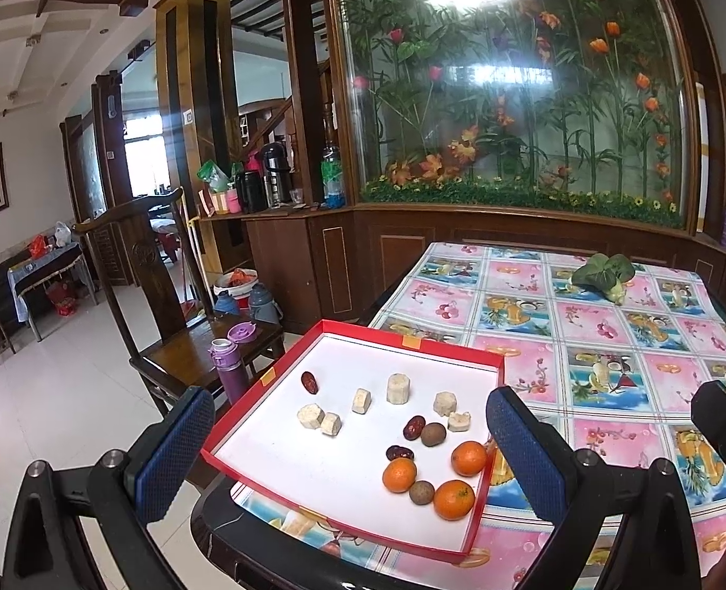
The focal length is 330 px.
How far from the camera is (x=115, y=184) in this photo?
100.18 inches

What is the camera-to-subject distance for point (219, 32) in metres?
1.555

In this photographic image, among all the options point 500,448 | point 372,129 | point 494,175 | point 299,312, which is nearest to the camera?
point 500,448

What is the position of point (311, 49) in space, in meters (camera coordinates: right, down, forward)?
(-0.270, -1.360, 1.405)

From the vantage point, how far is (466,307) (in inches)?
21.68

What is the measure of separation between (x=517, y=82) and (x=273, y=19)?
3520 mm

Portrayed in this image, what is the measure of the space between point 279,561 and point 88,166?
4.597 m

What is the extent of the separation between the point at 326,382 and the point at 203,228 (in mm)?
1958

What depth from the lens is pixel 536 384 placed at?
358 mm

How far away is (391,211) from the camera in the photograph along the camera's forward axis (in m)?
1.521

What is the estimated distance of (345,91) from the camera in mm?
1372

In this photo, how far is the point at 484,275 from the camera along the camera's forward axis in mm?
664

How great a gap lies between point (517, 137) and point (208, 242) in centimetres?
194.2

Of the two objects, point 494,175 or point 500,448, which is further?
point 494,175

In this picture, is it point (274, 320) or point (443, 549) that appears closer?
point (443, 549)

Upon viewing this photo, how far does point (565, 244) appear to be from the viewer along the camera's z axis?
1.238 metres

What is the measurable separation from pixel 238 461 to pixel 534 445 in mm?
293

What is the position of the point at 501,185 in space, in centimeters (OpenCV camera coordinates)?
(64.9, -50.7, 136.1)

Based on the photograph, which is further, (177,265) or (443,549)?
(177,265)

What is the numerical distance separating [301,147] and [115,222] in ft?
3.418

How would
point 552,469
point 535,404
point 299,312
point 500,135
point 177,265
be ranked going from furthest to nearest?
1. point 177,265
2. point 299,312
3. point 500,135
4. point 535,404
5. point 552,469

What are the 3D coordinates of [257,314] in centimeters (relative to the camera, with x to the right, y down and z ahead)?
(-57.9, 10.6, 171.8)

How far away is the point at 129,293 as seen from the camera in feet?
9.133
